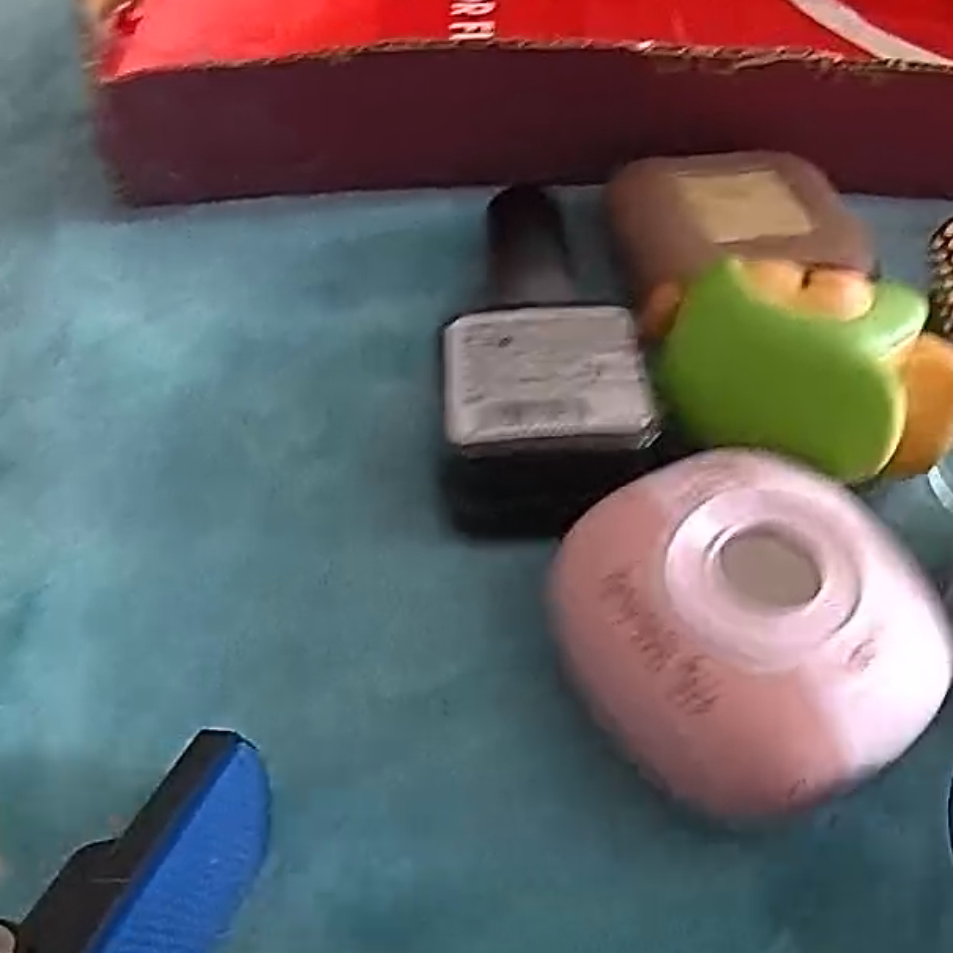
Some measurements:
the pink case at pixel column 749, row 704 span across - 45 mm
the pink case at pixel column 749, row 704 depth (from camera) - 109 mm
